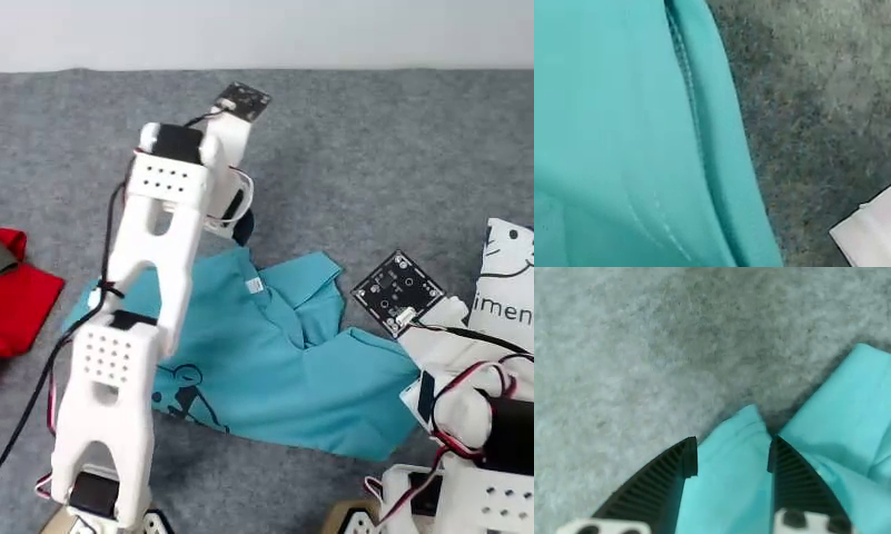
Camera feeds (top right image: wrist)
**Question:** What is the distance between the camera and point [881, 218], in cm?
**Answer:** The depth is 22.4 cm.

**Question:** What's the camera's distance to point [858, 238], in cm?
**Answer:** It's roughly 22.3 cm from the lens.

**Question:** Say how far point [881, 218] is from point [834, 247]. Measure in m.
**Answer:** Straight line: 0.040 m.

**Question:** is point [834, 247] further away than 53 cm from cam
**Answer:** No.

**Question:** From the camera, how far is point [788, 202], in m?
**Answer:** 0.252 m.

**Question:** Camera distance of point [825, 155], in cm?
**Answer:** Estimated at 25.5 cm.

